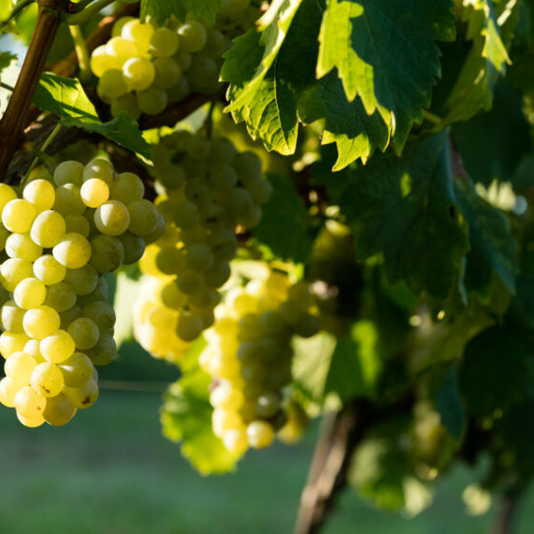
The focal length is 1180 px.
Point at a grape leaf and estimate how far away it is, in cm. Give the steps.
Location: (408, 215)
Opposite edges: (387, 154), (436, 296)
Apparent size = sqrt((436 - 387)^2 + (296 - 154)^2) = 150 px
True size ≈ 9.1 cm
Distance = focal length * true size / apparent size = 1180 * 9.1 / 150 = 71.6 cm
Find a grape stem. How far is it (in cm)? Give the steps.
Location: (41, 152)
Opposite edges: (22, 186), (60, 123)
Apparent size = sqrt((60 - 22)^2 + (186 - 123)^2) = 74 px
True size ≈ 3.6 cm
Distance = focal length * true size / apparent size = 1180 * 3.6 / 74 = 57.4 cm
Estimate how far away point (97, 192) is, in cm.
56.7
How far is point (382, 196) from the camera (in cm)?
71.7
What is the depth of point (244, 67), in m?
0.592
